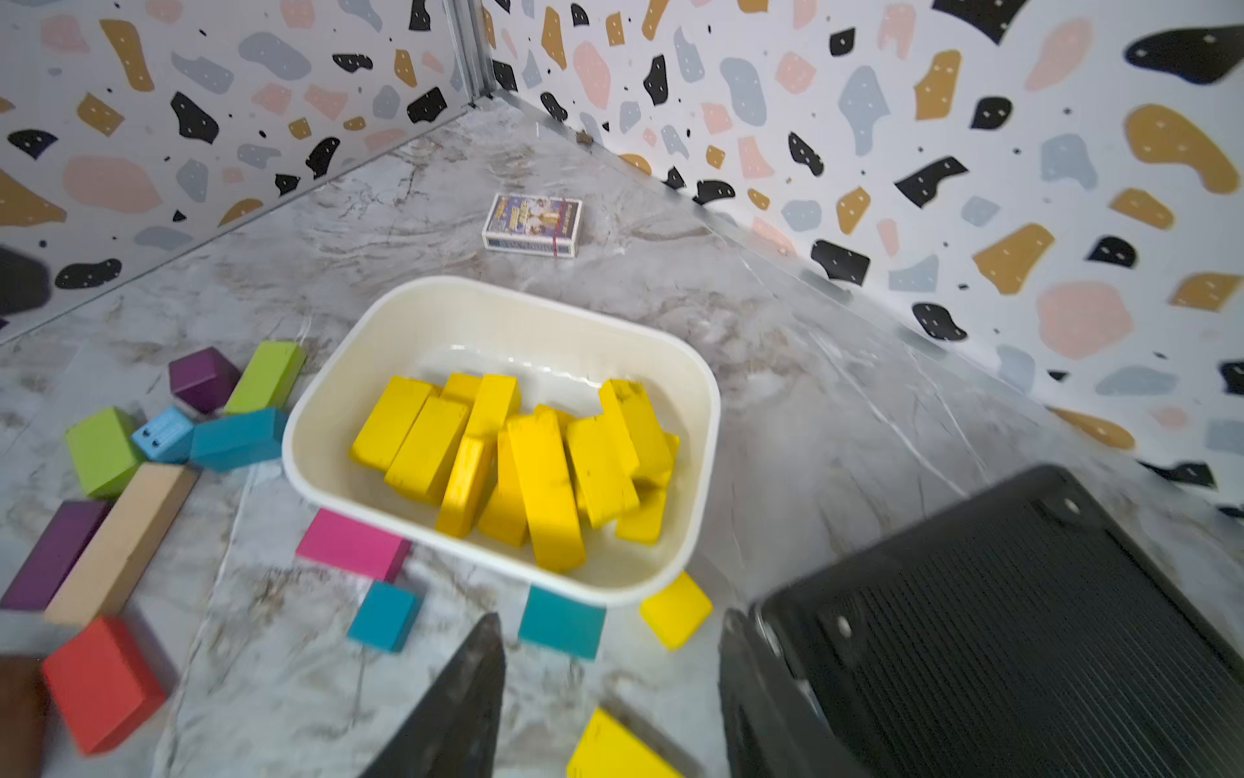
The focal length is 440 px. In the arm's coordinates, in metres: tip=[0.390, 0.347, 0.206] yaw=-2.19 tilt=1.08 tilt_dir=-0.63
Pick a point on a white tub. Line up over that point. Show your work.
White tub: at (447, 325)
Where the gripper would land: (607, 686)
Offset right in the image: about -0.127 m
Offset up in the image: about 0.216 m
Image right, in the arm's axes = (cos(yaw), sin(yaw)) = (cos(-2.19), sin(-2.19)) = (-0.580, -0.814)
Image up, in the arm's axes = (-sin(yaw), cos(yaw)) = (0.814, -0.580)
Move = offset right * image right + offset up * image up = -0.127 * (-0.580, -0.814) + 0.216 * (0.814, -0.580) = (0.249, -0.022) m
New position = tip + move = (0.390, 0.347) + (0.249, -0.022) = (0.639, 0.325) m
Length of the move = sqrt(0.249^2 + (-0.022)^2) = 0.250 m
Lined up to begin with (within 0.02 m)? 0.250 >= 0.02, so no
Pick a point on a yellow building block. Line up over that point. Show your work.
Yellow building block: at (403, 398)
Where the gripper would land: (607, 686)
Offset right in the image: about -0.141 m
Offset up in the image: about 0.151 m
Image right, in the arm's axes = (cos(yaw), sin(yaw)) = (cos(-2.19), sin(-2.19)) = (-0.580, -0.814)
Image up, in the arm's axes = (-sin(yaw), cos(yaw)) = (0.814, -0.580)
Move = offset right * image right + offset up * image up = -0.141 * (-0.580, -0.814) + 0.151 * (0.814, -0.580) = (0.205, 0.027) m
New position = tip + move = (0.390, 0.347) + (0.205, 0.027) = (0.595, 0.374) m
Length of the move = sqrt(0.205^2 + 0.027^2) = 0.207 m
Lined up to begin with (within 0.02 m)? 0.207 >= 0.02, so no
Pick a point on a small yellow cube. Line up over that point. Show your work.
Small yellow cube: at (611, 754)
Where the gripper would land: (607, 686)
Offset right in the image: about 0.003 m
Offset up in the image: about -0.028 m
Image right, in the arm's axes = (cos(yaw), sin(yaw)) = (cos(-2.19), sin(-2.19)) = (-0.580, -0.814)
Image up, in the arm's axes = (-sin(yaw), cos(yaw)) = (0.814, -0.580)
Move = offset right * image right + offset up * image up = 0.003 * (-0.580, -0.814) + (-0.028) * (0.814, -0.580) = (-0.025, 0.014) m
New position = tip + move = (0.390, 0.347) + (-0.025, 0.014) = (0.365, 0.361) m
Length of the move = sqrt((-0.025)^2 + 0.014^2) = 0.029 m
Lined up to begin with (within 0.02 m)? 0.029 >= 0.02, so no
